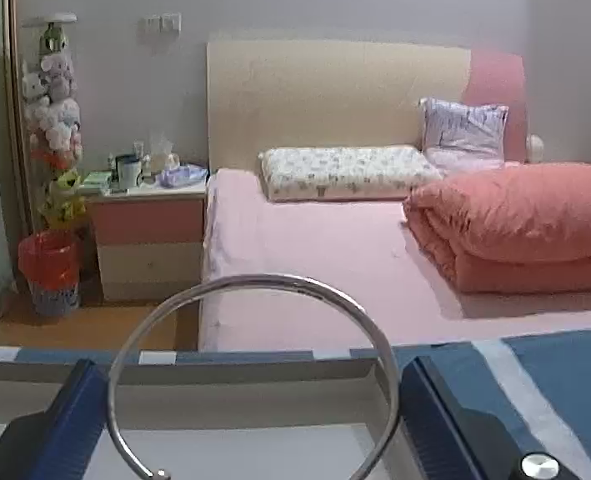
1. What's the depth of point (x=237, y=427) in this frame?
Approximately 11.6 in.
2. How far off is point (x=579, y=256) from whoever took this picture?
Approximately 43.3 in.
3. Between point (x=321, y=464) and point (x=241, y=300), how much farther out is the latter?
Approximately 33.4 in.
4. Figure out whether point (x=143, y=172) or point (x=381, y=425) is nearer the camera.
Point (x=381, y=425).
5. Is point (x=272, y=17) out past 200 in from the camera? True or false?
False.
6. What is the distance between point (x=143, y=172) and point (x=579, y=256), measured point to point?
Approximately 63.2 in.
